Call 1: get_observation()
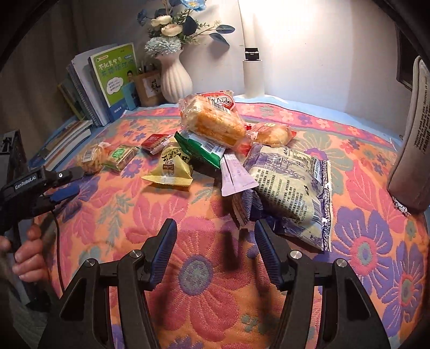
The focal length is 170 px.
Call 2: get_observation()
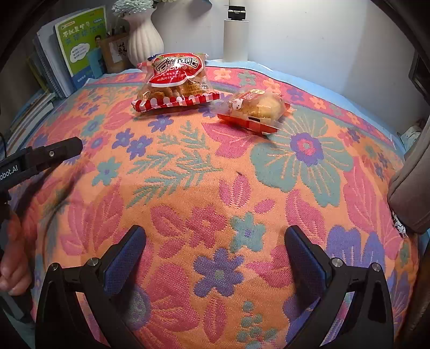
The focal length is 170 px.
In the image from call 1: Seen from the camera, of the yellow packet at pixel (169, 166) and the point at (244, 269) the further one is the yellow packet at pixel (169, 166).
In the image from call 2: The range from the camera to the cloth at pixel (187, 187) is 12.8cm.
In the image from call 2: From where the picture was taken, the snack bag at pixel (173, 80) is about 16.0cm away.
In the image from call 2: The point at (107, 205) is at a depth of 11.8cm.
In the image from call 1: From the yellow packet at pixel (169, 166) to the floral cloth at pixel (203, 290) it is 13.5cm.
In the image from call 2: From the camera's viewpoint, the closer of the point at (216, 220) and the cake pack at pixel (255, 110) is the point at (216, 220).
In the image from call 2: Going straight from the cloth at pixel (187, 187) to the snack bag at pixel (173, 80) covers 12.6cm.
